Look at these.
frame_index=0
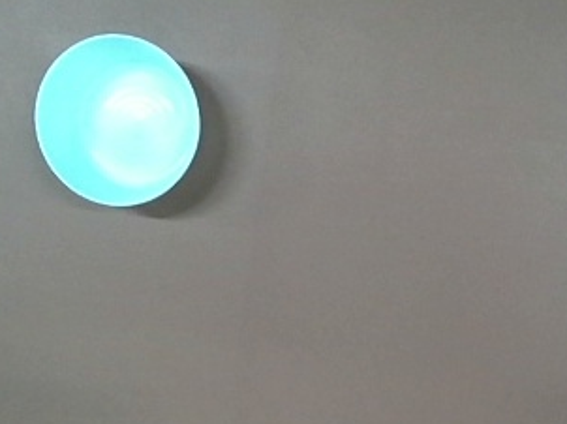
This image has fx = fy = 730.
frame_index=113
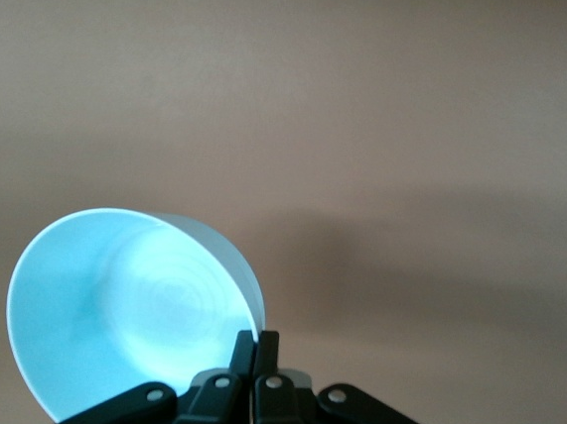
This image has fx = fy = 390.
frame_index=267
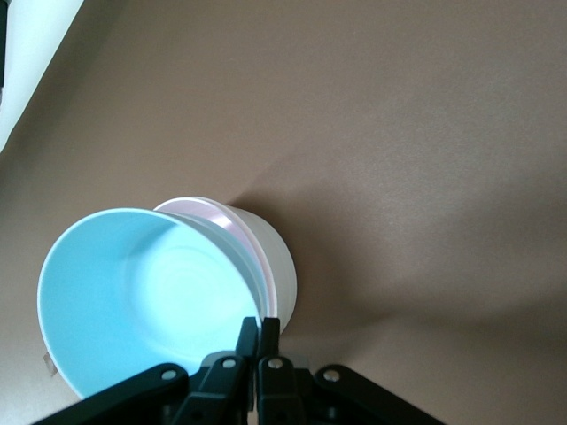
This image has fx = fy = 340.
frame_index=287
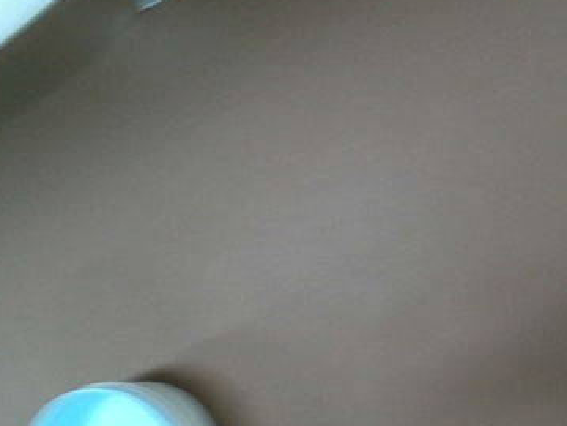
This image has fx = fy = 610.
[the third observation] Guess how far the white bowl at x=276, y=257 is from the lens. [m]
about 0.209 m
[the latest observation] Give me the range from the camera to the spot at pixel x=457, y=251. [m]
about 0.377 m
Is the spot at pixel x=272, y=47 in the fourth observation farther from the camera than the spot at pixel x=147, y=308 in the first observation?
no
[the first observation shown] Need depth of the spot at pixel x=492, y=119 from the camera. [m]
about 0.542 m
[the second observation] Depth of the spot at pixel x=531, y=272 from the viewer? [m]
about 0.343 m
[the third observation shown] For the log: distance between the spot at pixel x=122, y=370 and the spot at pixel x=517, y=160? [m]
about 0.230 m
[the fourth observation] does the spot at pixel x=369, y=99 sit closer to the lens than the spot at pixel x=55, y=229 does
yes
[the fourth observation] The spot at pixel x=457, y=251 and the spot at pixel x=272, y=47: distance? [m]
about 0.184 m
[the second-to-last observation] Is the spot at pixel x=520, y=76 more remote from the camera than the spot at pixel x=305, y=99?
no
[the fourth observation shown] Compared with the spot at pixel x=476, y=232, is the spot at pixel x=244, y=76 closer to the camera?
no
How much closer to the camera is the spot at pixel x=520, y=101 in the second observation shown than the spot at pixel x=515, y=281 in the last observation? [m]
0.047 m
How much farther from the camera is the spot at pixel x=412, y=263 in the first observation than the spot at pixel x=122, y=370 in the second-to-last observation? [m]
0.370 m
